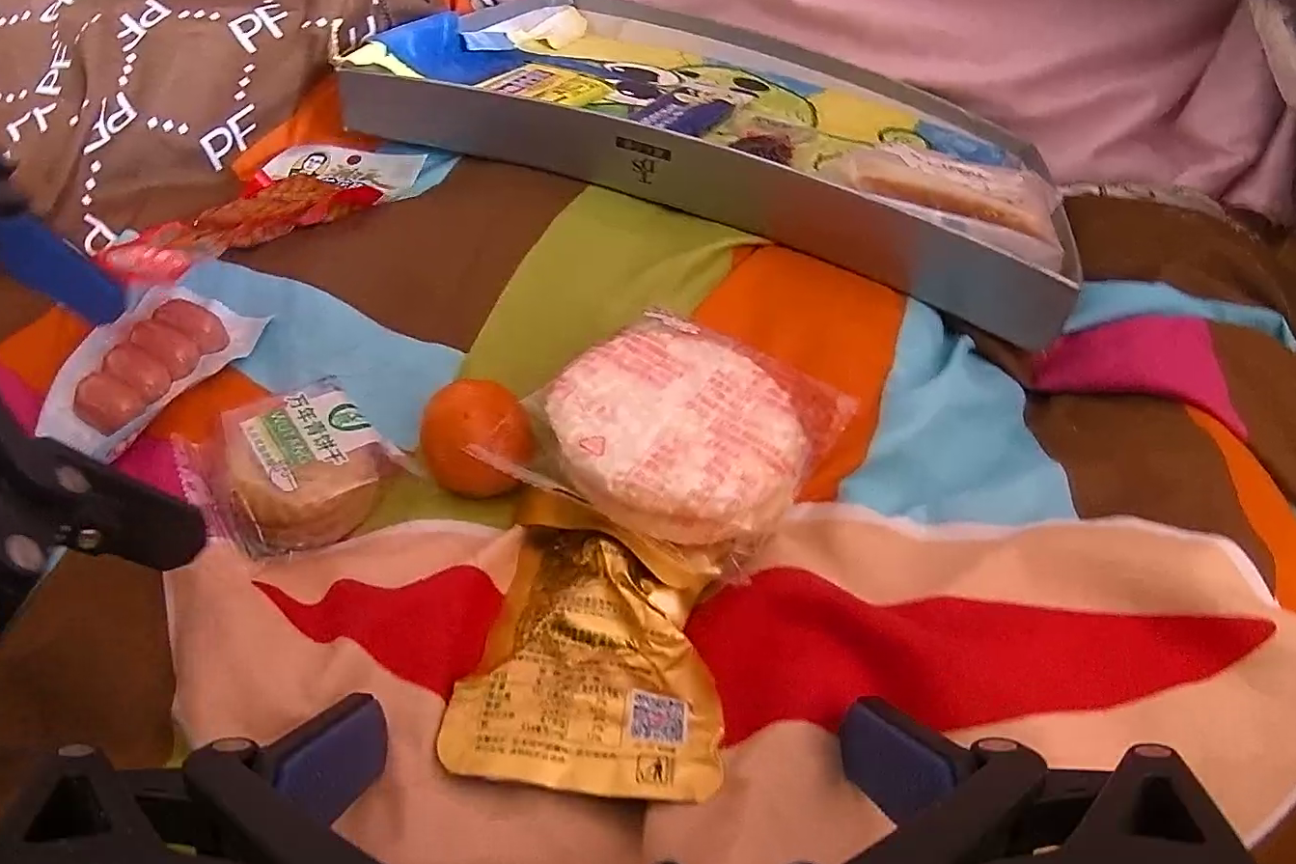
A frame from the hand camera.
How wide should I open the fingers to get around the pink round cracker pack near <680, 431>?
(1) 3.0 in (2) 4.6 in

(1) 3.0 in

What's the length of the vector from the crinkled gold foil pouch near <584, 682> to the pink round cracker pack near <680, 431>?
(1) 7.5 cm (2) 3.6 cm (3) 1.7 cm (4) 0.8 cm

(1) 7.5 cm

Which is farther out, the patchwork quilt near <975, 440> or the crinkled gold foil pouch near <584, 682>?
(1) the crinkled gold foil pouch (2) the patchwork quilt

(2) the patchwork quilt

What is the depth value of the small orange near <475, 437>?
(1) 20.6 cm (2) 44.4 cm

(1) 20.6 cm

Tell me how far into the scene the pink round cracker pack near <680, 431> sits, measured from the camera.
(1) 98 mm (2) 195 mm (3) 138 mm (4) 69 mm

(2) 195 mm

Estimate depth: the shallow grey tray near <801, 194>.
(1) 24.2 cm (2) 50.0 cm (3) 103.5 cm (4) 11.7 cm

(1) 24.2 cm

